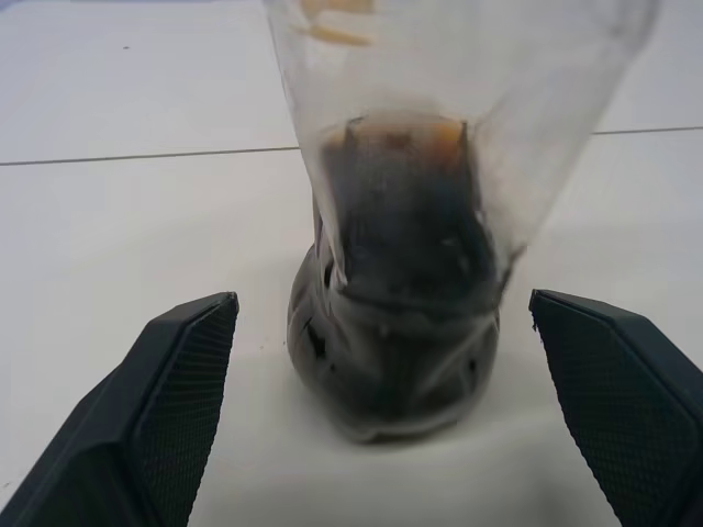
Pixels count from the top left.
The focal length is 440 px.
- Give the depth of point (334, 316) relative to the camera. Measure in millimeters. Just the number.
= 83
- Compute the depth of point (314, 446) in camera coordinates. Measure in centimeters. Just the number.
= 10.2
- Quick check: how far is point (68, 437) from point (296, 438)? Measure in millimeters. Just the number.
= 55
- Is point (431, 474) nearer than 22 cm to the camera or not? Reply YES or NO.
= YES
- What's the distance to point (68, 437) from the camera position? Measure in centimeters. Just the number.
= 5.8
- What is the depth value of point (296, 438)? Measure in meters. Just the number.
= 0.103
